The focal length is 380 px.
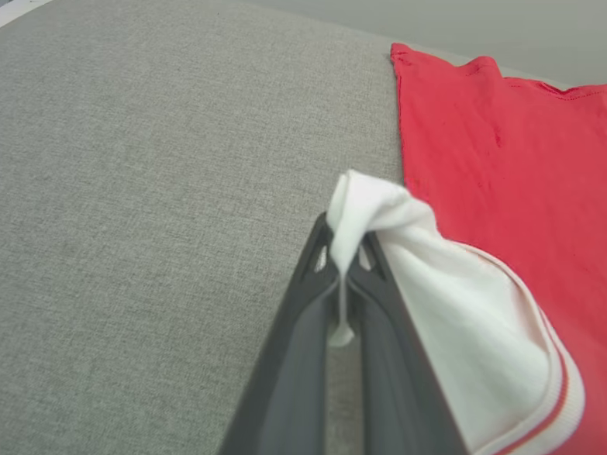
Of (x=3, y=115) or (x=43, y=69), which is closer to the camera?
(x=3, y=115)

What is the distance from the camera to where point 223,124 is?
266mm

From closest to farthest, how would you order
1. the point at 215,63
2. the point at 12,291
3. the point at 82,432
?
the point at 82,432, the point at 12,291, the point at 215,63

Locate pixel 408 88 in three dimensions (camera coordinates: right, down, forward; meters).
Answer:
(0.091, -0.121, 0.314)

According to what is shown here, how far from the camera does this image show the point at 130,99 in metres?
0.274

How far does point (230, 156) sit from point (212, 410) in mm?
148

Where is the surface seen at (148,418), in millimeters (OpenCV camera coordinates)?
(-65, 81, 169)

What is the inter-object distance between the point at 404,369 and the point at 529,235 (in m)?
0.216

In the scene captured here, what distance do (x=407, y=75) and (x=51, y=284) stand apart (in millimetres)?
304

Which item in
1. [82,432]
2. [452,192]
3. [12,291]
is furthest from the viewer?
[452,192]

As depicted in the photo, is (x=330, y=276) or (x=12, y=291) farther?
(x=12, y=291)

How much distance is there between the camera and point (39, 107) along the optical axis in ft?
0.861

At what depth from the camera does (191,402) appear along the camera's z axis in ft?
0.569

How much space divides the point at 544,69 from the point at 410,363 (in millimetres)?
720

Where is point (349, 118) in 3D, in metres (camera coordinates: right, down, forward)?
(0.036, -0.085, 0.285)

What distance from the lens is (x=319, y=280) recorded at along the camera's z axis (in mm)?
79

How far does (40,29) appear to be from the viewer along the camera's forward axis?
33.3 centimetres

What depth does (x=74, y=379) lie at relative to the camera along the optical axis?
0.569 ft

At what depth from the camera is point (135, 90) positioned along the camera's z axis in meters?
0.281

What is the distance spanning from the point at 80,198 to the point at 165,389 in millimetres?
119

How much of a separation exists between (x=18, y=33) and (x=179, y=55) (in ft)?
0.494

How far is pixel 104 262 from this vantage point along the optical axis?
20.1cm

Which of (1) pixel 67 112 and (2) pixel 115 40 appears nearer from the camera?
(1) pixel 67 112
